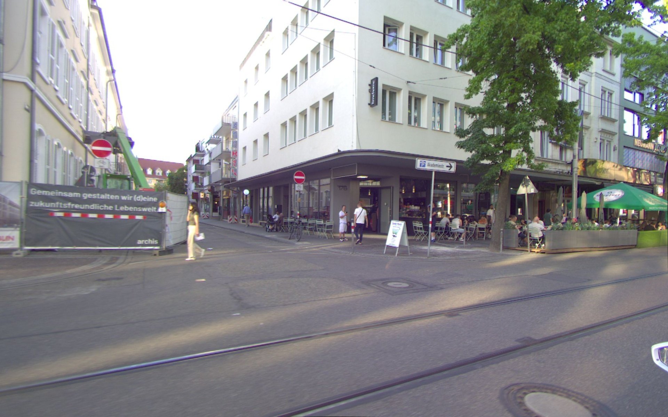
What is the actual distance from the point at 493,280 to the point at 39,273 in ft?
31.9

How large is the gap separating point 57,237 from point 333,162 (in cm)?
1096

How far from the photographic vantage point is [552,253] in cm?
1291

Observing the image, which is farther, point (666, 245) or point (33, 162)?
point (666, 245)

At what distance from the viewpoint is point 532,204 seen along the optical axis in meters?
22.7

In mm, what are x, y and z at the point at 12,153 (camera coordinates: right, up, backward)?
(-9315, 1605, -9845)

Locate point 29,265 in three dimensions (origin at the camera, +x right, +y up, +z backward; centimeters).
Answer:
(-712, -121, -794)

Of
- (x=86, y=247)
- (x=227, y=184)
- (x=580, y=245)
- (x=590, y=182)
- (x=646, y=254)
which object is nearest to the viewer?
(x=86, y=247)

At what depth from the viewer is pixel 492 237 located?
14.0 metres

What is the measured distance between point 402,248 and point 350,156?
4340 mm

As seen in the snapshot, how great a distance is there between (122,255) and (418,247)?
10031 millimetres

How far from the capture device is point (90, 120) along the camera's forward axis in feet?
75.5

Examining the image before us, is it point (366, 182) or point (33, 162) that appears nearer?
point (33, 162)

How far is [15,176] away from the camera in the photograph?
990 centimetres

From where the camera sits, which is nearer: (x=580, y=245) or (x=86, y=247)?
(x=86, y=247)

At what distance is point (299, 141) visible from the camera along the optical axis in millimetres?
20800

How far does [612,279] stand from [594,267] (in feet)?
6.02

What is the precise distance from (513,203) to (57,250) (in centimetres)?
2261

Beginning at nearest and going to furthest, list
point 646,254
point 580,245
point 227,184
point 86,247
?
point 86,247 → point 646,254 → point 580,245 → point 227,184

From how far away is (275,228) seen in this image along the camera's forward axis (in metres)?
22.3

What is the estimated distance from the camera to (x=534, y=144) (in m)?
22.7

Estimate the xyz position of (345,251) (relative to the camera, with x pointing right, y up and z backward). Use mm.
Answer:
(310, -1355, -11920)

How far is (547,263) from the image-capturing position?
34.0 feet
